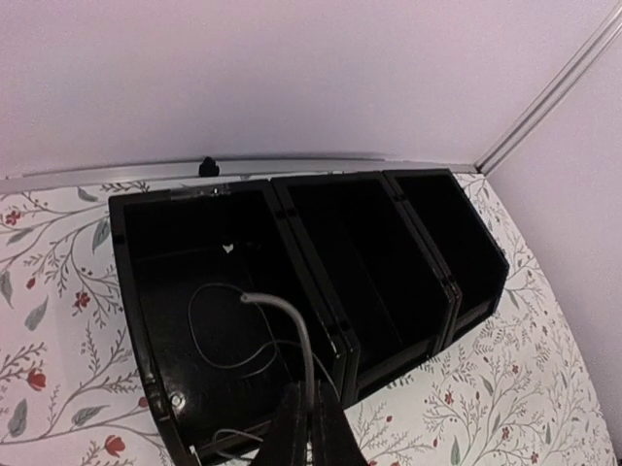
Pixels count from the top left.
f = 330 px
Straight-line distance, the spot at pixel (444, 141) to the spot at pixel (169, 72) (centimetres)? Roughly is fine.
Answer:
44 centimetres.
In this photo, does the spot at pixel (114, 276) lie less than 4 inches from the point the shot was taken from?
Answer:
Nope.
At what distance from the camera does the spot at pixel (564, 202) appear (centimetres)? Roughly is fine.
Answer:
50 centimetres.
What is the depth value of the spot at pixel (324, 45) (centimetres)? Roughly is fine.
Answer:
28 centimetres.
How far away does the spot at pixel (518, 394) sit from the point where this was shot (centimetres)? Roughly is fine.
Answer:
33 centimetres.
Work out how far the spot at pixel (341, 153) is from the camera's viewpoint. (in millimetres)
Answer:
446 millimetres.
